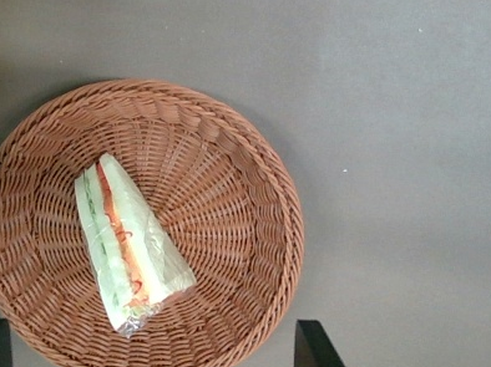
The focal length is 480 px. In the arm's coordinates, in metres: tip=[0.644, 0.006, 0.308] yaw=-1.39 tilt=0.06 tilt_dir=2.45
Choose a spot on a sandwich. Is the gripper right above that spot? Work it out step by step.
Sandwich: at (130, 248)
Spot straight below the gripper: (193, 164)
Offset right in the picture ≈ -0.047 m
Offset up in the picture ≈ -0.052 m
Picture right, in the arm's axes = (cos(yaw), sin(yaw)) = (cos(-1.39), sin(-1.39)) = (0.180, -0.984)
Picture up, in the arm's axes = (-sin(yaw), cos(yaw)) = (0.984, 0.180)
Move = offset right × picture right + offset up × picture up = -0.047 × (0.180, -0.984) + (-0.052) × (0.984, 0.180) = (-0.060, 0.037) m
Goal = tip + move = (0.644, 0.006) + (-0.060, 0.037) = (0.584, 0.043) m
Distance to move = √((-0.060)² + 0.037²) = 0.070 m
Lined up (within 0.02 m)? 0.070 ≥ 0.02, so no
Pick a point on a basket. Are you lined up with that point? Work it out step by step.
Basket: at (264, 190)
Spot straight below the gripper: (193, 164)
Offset right in the picture ≈ 0.064 m
Offset up in the picture ≈ -0.019 m
Picture right, in the arm's axes = (cos(yaw), sin(yaw)) = (cos(-1.39), sin(-1.39)) = (0.180, -0.984)
Picture up, in the arm's axes = (-sin(yaw), cos(yaw)) = (0.984, 0.180)
Move = offset right × picture right + offset up × picture up = 0.064 × (0.180, -0.984) + (-0.019) × (0.984, 0.180) = (-0.007, -0.066) m
Goal = tip + move = (0.644, 0.006) + (-0.007, -0.066) = (0.637, -0.060) m
Distance to move = √((-0.007)² + (-0.066)²) = 0.066 m
Lined up (within 0.02 m)? 0.066 ≥ 0.02, so no
